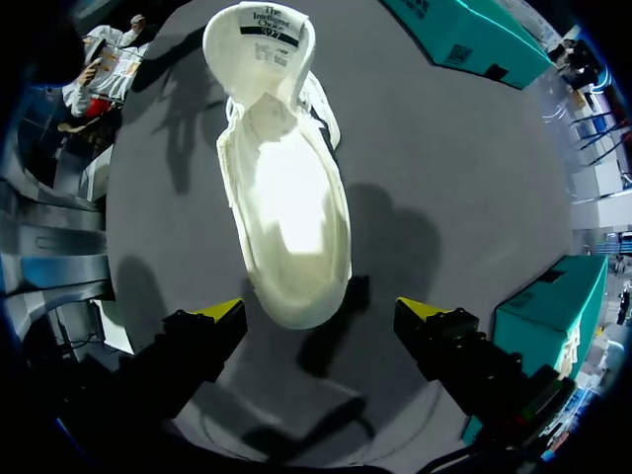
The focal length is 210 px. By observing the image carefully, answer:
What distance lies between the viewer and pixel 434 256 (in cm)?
21.6

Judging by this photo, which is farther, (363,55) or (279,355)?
(363,55)

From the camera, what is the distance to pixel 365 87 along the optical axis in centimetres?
23.0

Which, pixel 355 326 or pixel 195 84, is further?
pixel 195 84

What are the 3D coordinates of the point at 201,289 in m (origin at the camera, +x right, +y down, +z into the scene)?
(-0.144, 0.076, 0.218)

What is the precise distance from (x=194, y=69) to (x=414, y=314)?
445mm

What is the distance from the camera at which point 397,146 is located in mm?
224

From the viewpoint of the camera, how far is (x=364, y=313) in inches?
8.44

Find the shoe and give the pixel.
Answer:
(286, 197)

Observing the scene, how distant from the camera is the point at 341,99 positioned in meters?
0.229

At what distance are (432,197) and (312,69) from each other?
23.6 cm

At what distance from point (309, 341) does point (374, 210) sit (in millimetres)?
164

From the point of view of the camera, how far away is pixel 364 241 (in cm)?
21.9

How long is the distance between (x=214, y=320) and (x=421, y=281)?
0.704ft

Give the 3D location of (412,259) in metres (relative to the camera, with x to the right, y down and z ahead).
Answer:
(0.103, 0.036, 0.217)

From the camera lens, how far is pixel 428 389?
205 mm

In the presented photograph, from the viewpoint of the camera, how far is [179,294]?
8.57 inches
